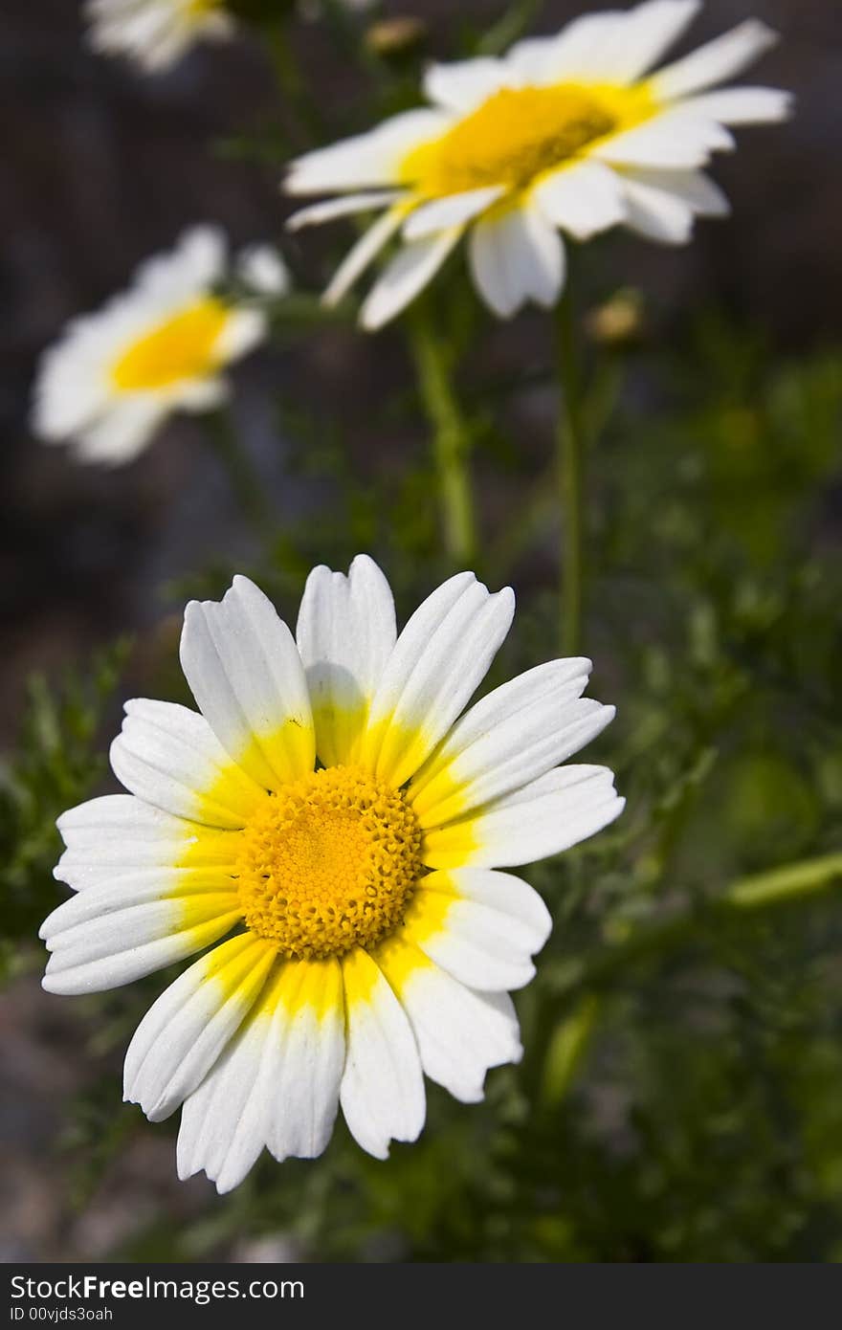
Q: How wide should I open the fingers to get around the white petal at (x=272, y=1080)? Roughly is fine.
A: roughly 1 centimetre
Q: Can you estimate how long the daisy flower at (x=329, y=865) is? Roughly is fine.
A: Estimated 5 centimetres.
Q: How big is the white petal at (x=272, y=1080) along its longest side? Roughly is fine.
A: About 2 centimetres.
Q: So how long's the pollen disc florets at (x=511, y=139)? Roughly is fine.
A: Approximately 2 centimetres.
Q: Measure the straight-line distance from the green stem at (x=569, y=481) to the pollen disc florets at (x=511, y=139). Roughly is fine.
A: Close to 3 centimetres.
